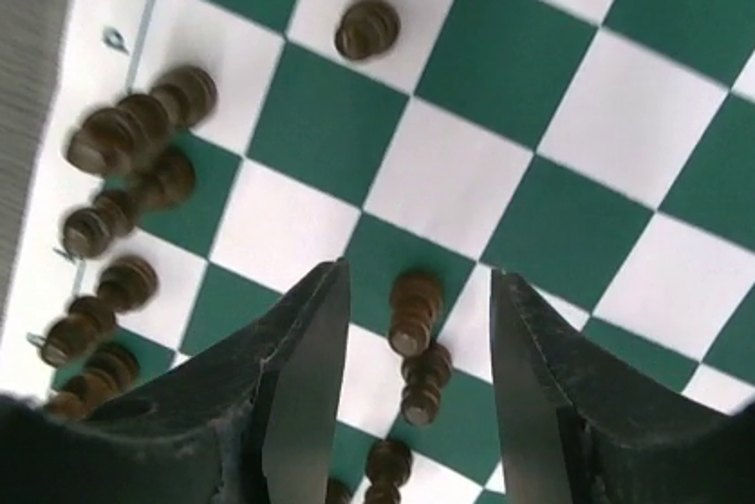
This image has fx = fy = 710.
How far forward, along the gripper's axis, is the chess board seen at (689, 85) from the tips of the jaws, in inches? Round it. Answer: 2
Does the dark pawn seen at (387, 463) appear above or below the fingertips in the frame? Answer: Below
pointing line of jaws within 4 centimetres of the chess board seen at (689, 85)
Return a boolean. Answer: False
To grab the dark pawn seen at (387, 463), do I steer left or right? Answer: left
